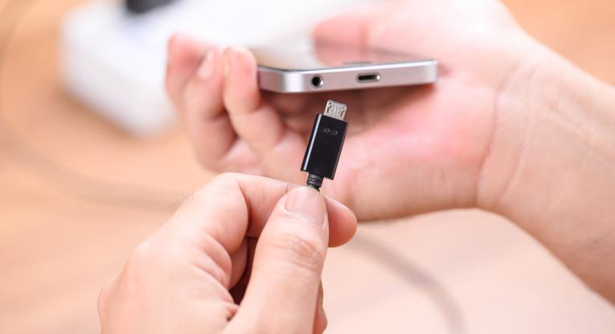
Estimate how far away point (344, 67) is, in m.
0.533
